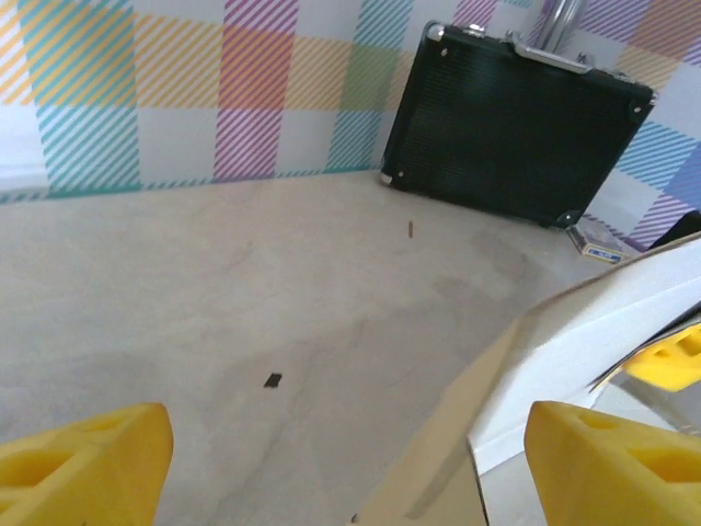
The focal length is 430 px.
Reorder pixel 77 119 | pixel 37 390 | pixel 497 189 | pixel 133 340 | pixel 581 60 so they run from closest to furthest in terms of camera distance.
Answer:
pixel 37 390 < pixel 133 340 < pixel 77 119 < pixel 581 60 < pixel 497 189

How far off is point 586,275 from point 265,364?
44.8 centimetres

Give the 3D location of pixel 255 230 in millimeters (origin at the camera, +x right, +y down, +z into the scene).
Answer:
(-93, -35, 454)

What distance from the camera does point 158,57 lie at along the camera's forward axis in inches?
16.74

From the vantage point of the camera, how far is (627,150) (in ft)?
2.380

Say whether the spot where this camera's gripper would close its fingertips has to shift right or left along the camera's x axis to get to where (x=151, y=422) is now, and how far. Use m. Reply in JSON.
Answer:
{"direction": "left", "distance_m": 0.039}

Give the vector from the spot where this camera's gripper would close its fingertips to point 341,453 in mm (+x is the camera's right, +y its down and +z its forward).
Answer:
(-3, 87, 184)

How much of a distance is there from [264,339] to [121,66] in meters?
0.301

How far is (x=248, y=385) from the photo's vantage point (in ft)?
0.985

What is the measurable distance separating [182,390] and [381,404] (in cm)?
14.0

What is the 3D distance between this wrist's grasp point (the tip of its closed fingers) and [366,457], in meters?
0.207

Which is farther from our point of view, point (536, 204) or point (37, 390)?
point (536, 204)

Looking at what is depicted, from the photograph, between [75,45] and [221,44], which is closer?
[75,45]

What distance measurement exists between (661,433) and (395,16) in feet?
1.993

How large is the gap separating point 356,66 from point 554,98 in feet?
0.832

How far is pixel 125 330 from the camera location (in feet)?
1.022

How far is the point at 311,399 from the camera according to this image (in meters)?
0.304

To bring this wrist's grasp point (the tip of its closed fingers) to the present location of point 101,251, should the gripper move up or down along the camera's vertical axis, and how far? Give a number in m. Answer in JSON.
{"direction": "up", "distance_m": 0.046}

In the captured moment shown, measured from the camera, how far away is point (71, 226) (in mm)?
387

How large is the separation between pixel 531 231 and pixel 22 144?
0.620 meters

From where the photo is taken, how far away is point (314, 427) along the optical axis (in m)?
0.287

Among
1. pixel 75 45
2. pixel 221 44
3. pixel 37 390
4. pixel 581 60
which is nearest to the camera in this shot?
pixel 37 390

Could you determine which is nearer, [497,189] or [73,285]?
[73,285]

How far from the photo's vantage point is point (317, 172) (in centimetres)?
63.7

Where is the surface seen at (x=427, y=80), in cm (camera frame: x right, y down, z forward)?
(10.0, -22.1, 51.6)

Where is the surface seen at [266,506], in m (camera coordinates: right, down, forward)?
(-0.044, 0.136, 0.240)

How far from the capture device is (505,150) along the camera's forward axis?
1.850ft
